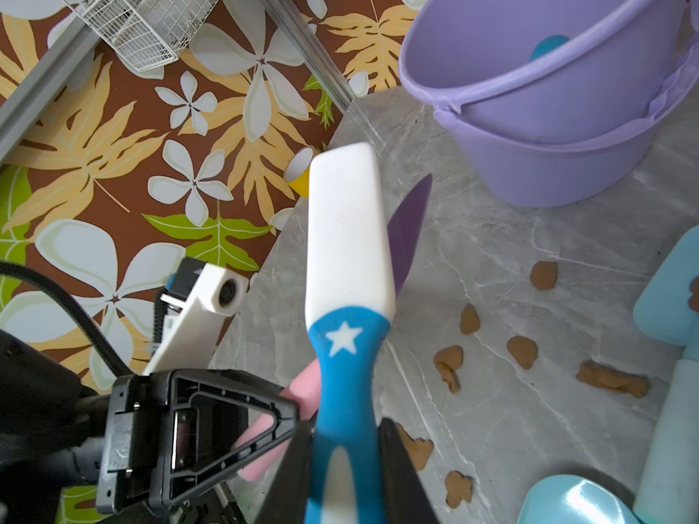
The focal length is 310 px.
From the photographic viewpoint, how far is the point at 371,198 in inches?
5.27

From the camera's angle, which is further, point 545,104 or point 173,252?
point 173,252

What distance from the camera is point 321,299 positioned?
11.4 cm

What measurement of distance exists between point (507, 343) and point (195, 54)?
0.635 meters

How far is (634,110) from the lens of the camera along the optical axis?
0.238 meters

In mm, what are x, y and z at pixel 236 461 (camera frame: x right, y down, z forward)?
(-65, 106, 175)

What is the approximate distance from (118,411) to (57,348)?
444 millimetres

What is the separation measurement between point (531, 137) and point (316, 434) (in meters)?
0.257

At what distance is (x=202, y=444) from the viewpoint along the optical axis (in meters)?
0.180

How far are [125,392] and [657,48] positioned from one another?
391mm

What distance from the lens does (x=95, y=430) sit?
19.9 centimetres

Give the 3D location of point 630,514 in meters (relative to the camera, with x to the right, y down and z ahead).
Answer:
(0.179, 0.150, 0.204)

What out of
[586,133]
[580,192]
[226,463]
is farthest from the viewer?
[580,192]

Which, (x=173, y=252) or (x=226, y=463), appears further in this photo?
(x=173, y=252)

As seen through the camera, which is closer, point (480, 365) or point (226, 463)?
point (226, 463)

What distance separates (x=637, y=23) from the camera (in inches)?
7.35

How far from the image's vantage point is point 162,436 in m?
0.177

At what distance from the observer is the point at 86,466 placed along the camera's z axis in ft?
0.631

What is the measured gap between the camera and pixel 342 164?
5.78 inches

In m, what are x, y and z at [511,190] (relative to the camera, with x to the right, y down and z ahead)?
(0.169, -0.070, 0.331)

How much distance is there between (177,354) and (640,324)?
350mm

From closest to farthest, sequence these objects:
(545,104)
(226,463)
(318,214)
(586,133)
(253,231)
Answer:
(318,214)
(226,463)
(545,104)
(586,133)
(253,231)

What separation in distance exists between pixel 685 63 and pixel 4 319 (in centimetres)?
78.8
